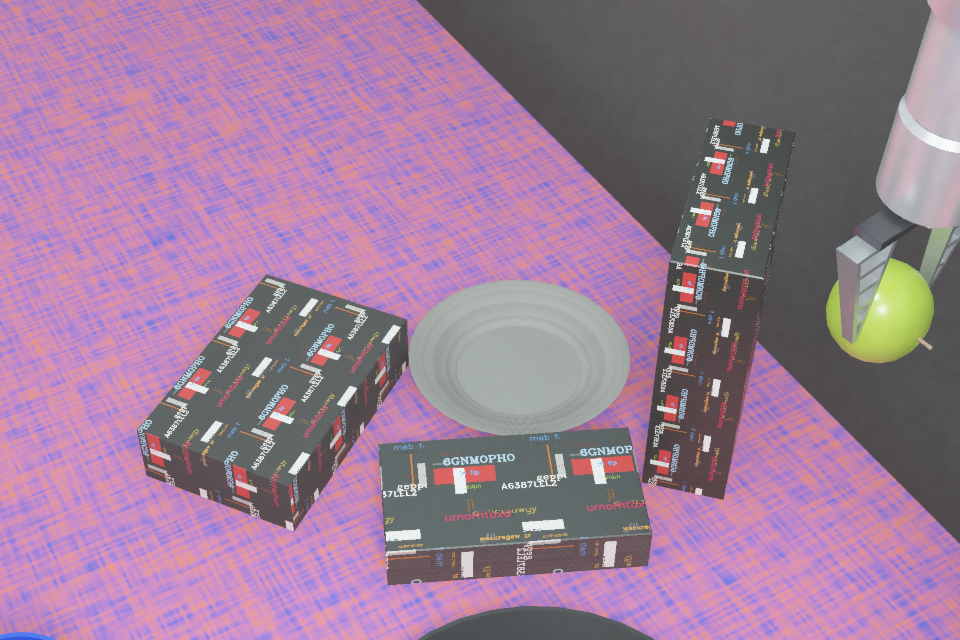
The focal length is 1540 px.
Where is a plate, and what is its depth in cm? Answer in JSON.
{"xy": [519, 357], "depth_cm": 118.9}
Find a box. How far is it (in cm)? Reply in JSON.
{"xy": [275, 401], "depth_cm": 109.0}
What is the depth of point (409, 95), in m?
1.443
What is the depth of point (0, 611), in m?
1.019
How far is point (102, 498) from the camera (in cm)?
108.9
